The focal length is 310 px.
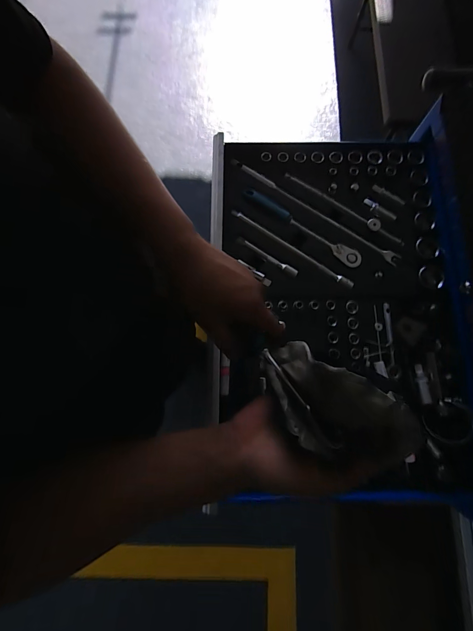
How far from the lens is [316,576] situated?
158.2cm

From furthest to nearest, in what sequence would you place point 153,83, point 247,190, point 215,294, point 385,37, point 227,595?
point 153,83 → point 385,37 → point 227,595 → point 247,190 → point 215,294

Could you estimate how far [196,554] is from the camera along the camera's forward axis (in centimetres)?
126.8

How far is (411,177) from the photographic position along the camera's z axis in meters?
0.530

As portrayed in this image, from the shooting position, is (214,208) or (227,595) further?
(227,595)

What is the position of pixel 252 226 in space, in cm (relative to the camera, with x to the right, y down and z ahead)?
(3.0, -16.3, 54.3)

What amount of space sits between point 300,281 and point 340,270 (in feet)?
0.238

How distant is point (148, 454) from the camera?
31.9 centimetres

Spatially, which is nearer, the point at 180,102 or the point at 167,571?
the point at 167,571

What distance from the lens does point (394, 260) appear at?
521mm

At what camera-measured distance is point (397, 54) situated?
1305 mm

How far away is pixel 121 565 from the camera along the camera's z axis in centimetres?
126.8

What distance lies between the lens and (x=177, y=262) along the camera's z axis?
1.013ft

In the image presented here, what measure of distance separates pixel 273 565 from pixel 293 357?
1.263 meters

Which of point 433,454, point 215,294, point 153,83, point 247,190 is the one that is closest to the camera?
point 215,294

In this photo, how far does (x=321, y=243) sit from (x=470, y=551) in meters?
1.560

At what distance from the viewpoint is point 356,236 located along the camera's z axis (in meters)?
0.531

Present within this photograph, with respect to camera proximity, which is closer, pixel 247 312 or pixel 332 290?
pixel 247 312

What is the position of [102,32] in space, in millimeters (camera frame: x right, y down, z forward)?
(-737, -1574, 1602)

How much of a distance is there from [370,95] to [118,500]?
1.906 m

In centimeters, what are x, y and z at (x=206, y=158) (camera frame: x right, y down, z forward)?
(-14.3, -78.8, 148.1)

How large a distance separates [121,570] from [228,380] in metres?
1.184

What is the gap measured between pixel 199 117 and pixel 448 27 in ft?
3.777
